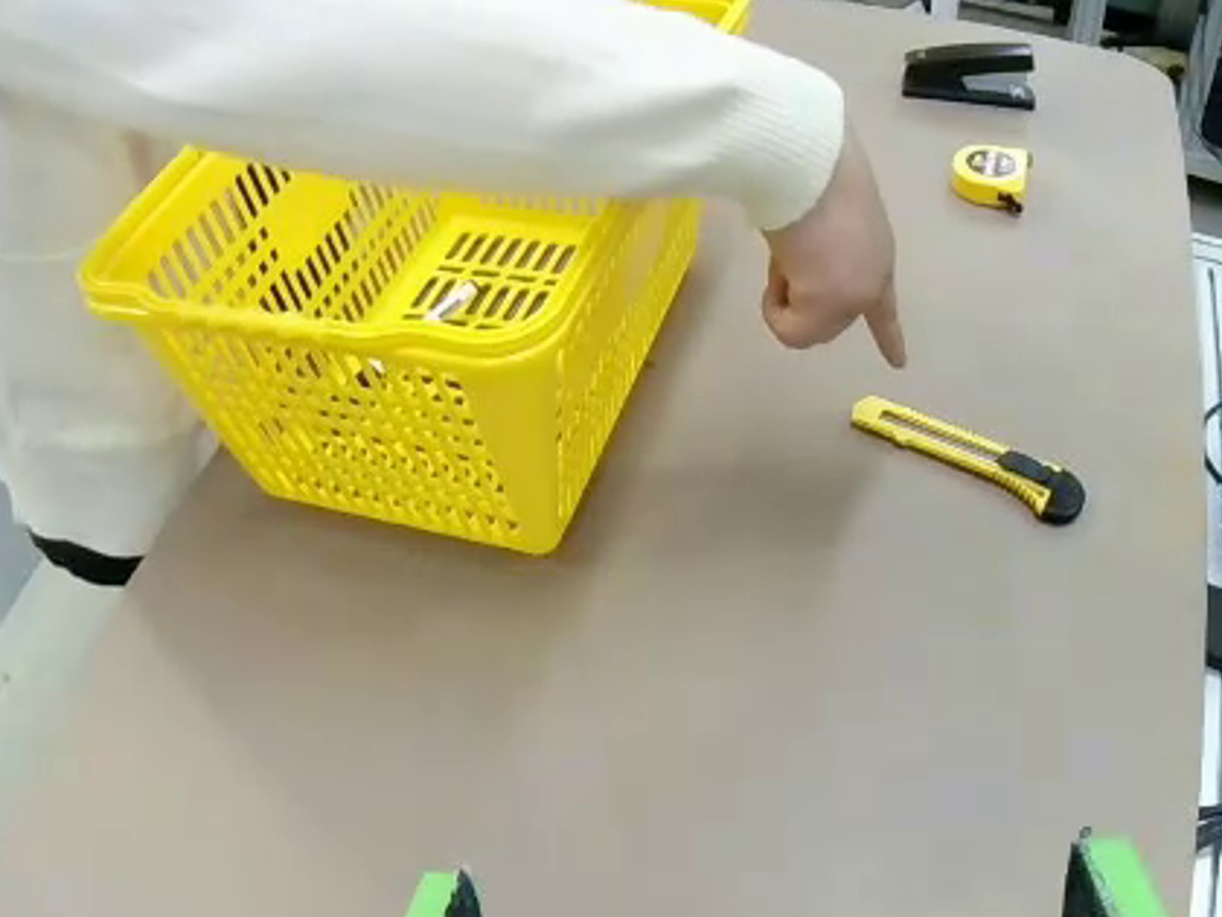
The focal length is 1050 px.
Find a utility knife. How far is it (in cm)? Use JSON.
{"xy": [970, 458], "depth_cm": 58.9}
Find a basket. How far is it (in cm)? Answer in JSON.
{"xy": [397, 344], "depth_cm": 39.0}
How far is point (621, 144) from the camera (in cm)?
38.5
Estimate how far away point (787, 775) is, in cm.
48.4
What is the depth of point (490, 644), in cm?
52.6
